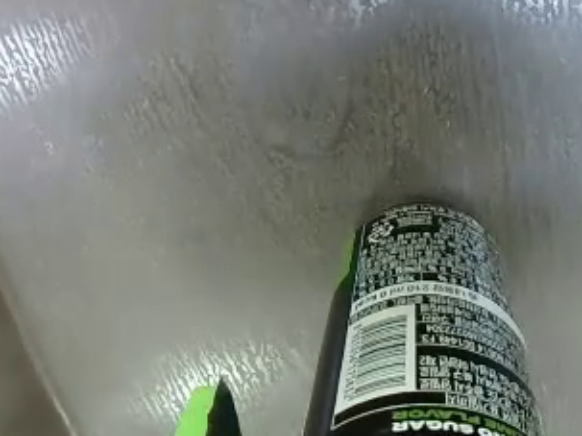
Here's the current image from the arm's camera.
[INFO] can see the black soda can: yes
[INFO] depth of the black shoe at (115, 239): not found
